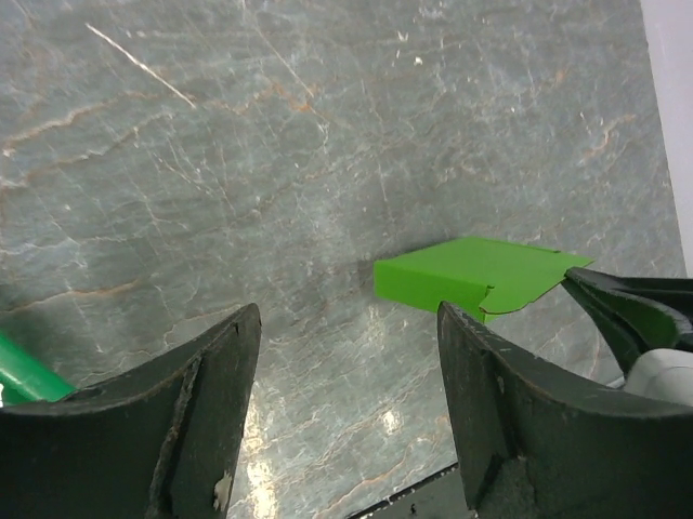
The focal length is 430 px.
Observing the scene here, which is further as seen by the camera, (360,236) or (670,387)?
(360,236)

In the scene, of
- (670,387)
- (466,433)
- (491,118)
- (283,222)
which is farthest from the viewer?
(491,118)

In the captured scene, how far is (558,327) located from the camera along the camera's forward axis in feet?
1.474

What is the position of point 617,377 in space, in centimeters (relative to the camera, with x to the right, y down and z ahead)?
(31.7, 14.1, 50.4)

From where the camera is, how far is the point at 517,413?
0.078 metres

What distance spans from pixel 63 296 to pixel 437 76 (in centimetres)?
34.2

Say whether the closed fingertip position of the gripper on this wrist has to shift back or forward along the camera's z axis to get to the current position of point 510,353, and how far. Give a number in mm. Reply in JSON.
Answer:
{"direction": "back", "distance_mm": 51}

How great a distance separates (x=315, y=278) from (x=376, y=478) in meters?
0.155

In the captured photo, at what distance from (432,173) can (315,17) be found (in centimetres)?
15.6

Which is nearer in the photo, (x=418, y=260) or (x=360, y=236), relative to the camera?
(x=418, y=260)

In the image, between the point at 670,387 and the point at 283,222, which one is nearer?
the point at 670,387

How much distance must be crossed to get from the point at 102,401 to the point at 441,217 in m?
0.332

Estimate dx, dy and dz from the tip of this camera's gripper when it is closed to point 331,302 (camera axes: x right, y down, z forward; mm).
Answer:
(-13, 11, 157)

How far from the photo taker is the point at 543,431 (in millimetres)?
67

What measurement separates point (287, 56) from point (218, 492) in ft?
0.950

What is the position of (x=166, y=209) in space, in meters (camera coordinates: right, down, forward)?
(-0.112, -0.031, 0.252)

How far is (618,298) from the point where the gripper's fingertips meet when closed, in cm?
14.9

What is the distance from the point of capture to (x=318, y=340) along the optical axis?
29.7 centimetres

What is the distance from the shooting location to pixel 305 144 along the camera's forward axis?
308mm

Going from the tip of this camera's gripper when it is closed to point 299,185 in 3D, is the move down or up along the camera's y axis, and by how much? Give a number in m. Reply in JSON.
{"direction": "up", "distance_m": 0.073}

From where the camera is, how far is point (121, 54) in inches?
9.74

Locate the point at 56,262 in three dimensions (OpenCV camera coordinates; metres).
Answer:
(-0.155, 0.001, 0.220)

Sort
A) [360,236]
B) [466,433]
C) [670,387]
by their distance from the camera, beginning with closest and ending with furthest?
[466,433] → [670,387] → [360,236]

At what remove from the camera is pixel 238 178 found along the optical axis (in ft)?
0.913

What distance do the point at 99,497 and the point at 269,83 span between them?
0.285 metres

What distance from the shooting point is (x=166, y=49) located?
261mm

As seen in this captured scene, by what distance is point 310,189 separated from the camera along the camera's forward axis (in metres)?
0.306
